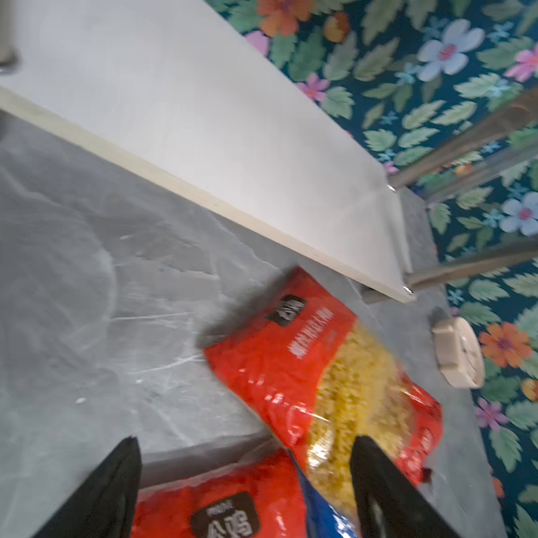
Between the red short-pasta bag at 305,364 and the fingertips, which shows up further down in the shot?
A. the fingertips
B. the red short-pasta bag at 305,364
A

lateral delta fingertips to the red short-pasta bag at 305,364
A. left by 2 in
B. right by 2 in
B

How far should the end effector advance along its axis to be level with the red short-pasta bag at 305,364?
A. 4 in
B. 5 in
B

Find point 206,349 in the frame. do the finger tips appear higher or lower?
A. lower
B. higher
A

